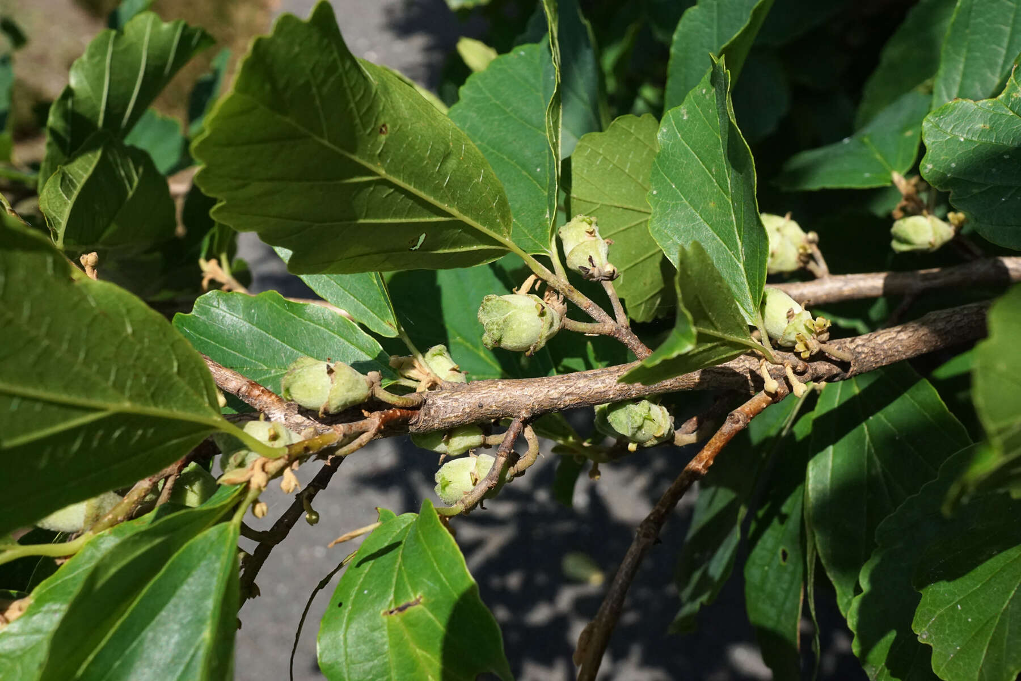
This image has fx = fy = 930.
> Length of the small green fruit located at x=324, y=385 (centimeters)?
I'd guess 1.3 cm.
> How far does the camera sit from the small green fruit located at x=324, y=385 (centimeters)?
The camera is 14.1 cm from the small green fruit located at x=324, y=385.
> What is the true length of the fuzzy seed capsule located at x=517, y=322, not its size in pixels (centimeters)?
It's about 1.3 cm long.
> Now find how far the small green fruit located at x=324, y=385 is from the fuzzy seed capsule located at x=517, y=322. I need it in centimeters.
About 3.2 cm, straight-line.
